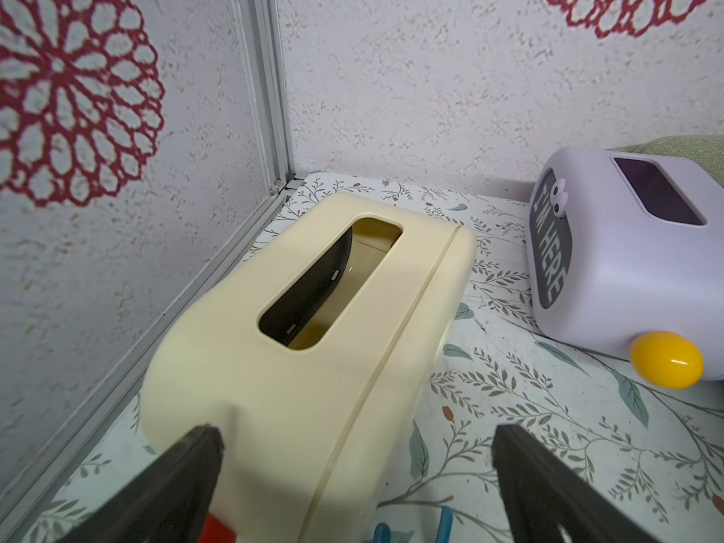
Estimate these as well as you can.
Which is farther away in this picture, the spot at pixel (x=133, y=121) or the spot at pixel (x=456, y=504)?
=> The spot at pixel (x=133, y=121)
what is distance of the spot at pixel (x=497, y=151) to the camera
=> 39.0 cm
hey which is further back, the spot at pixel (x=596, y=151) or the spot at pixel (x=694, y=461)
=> The spot at pixel (x=596, y=151)
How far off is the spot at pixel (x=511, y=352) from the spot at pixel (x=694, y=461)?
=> 11.3 cm
